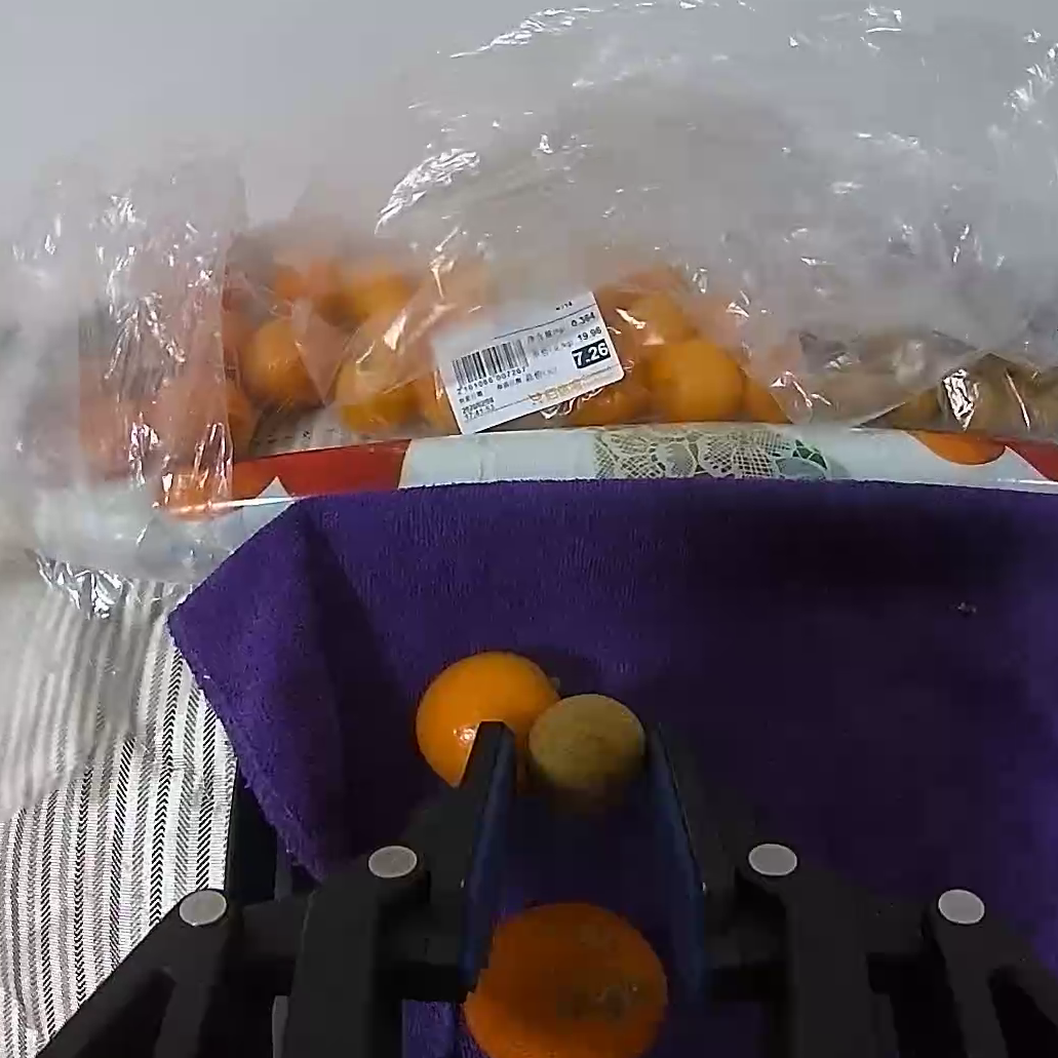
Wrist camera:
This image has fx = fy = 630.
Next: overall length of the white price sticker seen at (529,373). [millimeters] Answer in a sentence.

Measured end to end, the white price sticker seen at (529,373) is approximately 57 millimeters.

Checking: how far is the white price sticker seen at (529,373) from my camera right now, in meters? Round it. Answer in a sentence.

Measured from the camera, the white price sticker seen at (529,373) is 0.20 meters away.

